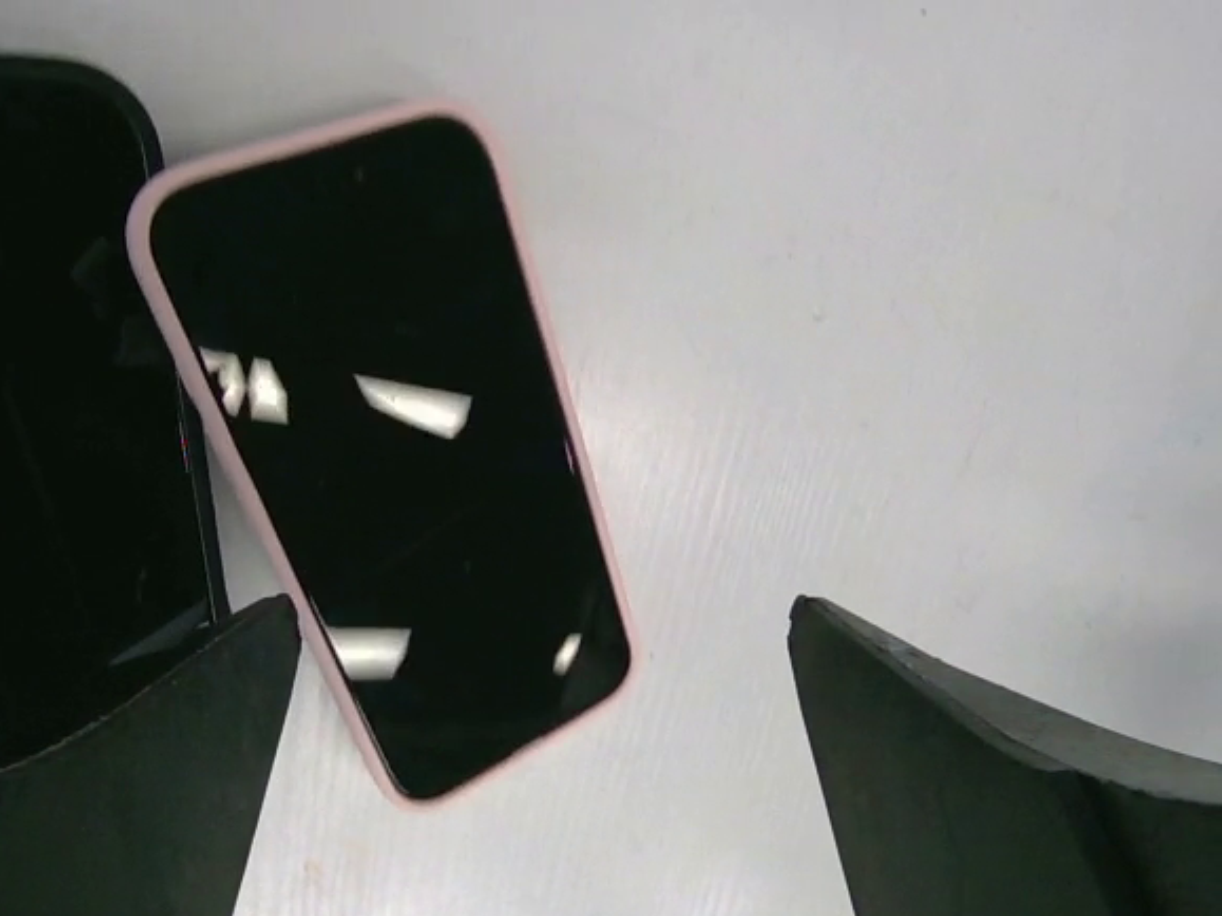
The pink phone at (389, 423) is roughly 7.5 centimeters across.
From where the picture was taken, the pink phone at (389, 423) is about 17.8 centimeters away.
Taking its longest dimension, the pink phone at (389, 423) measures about 14.9 centimeters.
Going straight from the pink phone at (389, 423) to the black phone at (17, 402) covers 6.9 centimeters.
